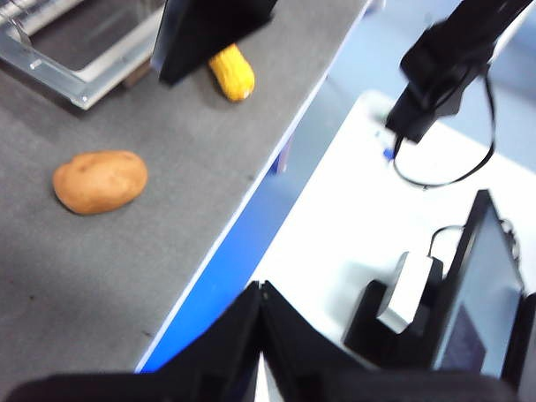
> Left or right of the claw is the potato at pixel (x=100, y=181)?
Left
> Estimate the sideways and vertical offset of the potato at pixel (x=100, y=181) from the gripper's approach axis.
Left: 6.6 inches / down: 1.8 inches
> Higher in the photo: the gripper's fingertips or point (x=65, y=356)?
The gripper's fingertips
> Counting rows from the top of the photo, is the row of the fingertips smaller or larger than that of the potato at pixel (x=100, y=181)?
Larger
